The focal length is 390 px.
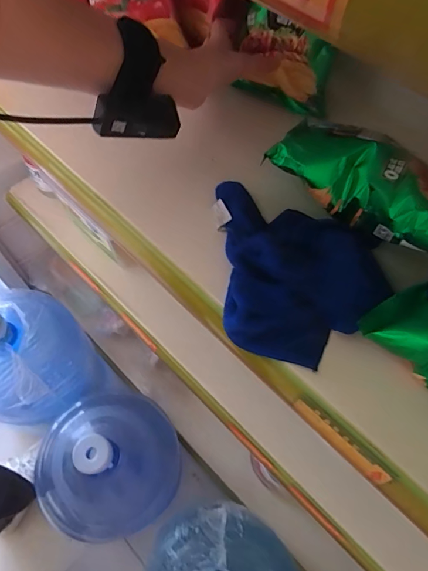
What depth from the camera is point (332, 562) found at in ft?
2.591

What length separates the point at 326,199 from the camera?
0.351m

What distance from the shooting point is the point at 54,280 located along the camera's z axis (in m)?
0.952

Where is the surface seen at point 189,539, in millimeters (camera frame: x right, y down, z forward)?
(-40, 409, 630)

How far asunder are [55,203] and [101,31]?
492mm

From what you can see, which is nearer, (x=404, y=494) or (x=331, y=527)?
(x=404, y=494)

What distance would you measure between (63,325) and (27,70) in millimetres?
596

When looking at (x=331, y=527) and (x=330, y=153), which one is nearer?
(x=330, y=153)

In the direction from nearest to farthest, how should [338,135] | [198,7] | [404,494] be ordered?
1. [404,494]
2. [338,135]
3. [198,7]

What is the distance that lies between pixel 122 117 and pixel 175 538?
646mm

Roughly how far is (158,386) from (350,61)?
0.744 m

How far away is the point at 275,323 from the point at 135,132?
7.92 inches

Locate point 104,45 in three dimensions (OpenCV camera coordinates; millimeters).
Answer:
(-83, -183, 298)

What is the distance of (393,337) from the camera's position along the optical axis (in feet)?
0.975

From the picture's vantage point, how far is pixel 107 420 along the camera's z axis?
0.705m

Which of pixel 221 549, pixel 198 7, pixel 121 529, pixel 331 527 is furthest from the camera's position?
pixel 121 529

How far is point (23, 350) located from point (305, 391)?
23.62 inches

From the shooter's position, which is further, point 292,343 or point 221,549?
point 221,549

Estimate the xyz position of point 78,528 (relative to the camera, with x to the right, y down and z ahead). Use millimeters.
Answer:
(-231, 414, 667)

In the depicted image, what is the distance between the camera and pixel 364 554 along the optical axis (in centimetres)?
51.2

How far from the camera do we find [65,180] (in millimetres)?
425

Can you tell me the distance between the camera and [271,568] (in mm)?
632

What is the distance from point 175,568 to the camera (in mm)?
617
